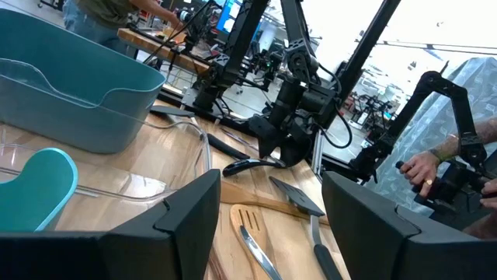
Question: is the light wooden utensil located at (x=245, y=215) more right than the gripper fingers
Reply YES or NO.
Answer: NO

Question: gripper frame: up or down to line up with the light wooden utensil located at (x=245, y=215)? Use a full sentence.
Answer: In the tool frame, the vertical direction toward the light wooden utensil located at (x=245, y=215) is down.

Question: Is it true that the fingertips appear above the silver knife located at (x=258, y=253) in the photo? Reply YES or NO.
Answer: YES.

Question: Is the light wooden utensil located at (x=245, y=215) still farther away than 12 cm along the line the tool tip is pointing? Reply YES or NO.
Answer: YES

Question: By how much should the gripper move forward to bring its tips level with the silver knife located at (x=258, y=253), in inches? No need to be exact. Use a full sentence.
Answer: Ignoring sideways offset, the silver knife located at (x=258, y=253) is ahead of the fingertips along the gripper's axis by 6 in.

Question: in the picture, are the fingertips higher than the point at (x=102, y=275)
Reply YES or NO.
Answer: YES.

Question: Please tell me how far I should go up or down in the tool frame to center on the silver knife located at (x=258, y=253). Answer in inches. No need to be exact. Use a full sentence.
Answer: For the arm to point straight at the silver knife located at (x=258, y=253), its up/down shift in the tool frame is 7 in down.

